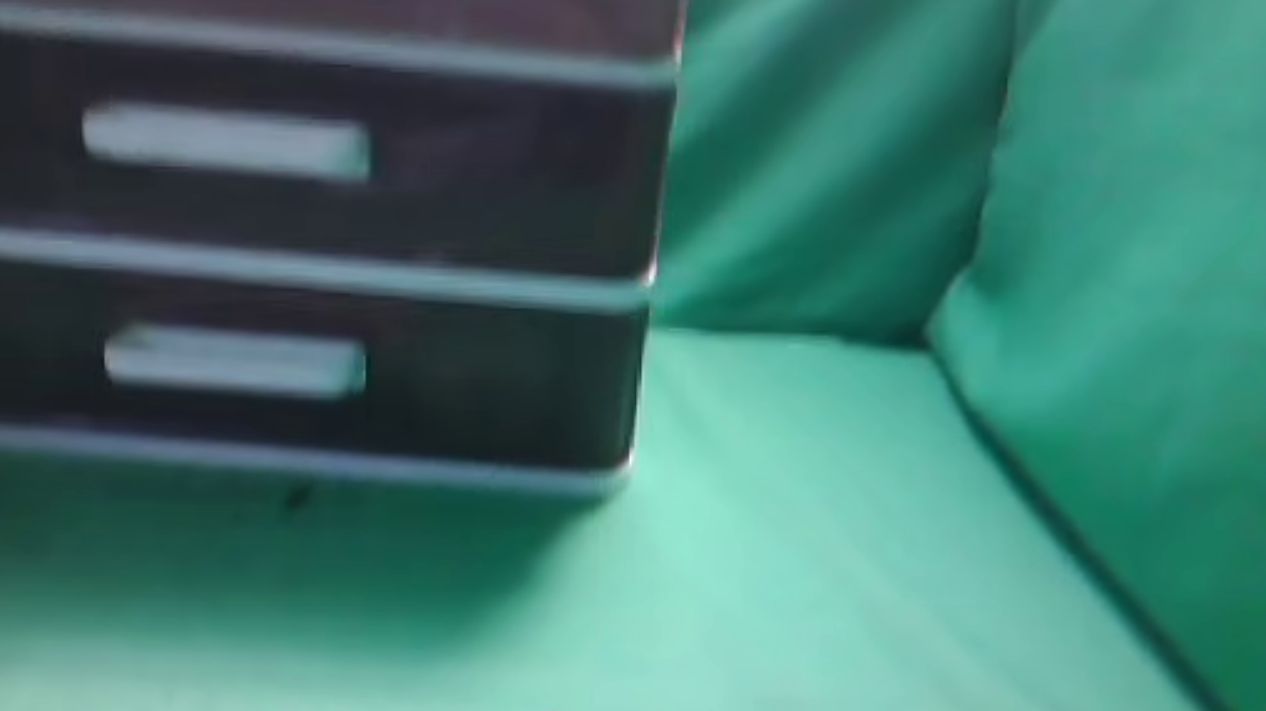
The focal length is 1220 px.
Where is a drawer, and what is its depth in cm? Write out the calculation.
Location: (394, 165)
Edges: (236, 241), (252, 58)
Size in the image = √((252 − 236)² + (241 − 58)²) = 184 px
Real size ≈ 7.2 cm
Depth = focal length × real size ÷ size in the image = 1220 × 7.2 ÷ 184 = 47.7 cm
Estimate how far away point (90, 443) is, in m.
0.54
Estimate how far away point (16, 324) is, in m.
0.52
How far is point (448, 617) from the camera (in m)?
0.46
